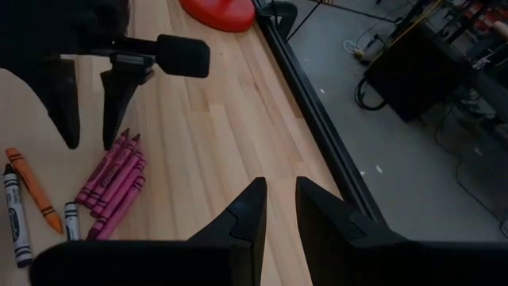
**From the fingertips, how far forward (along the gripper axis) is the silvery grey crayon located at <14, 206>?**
81 mm.

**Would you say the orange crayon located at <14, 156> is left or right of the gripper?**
Left.

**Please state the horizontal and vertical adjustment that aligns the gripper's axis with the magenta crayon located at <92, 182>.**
166 mm left; 62 mm down.

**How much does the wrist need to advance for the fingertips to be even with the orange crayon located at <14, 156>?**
113 mm.

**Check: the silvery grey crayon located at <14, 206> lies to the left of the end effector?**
Yes.

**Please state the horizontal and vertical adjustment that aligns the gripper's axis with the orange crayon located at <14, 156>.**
228 mm left; 34 mm down.

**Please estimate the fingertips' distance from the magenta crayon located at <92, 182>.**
212 mm.

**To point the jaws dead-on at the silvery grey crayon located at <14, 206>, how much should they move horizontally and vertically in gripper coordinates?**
209 mm left; 65 mm down.

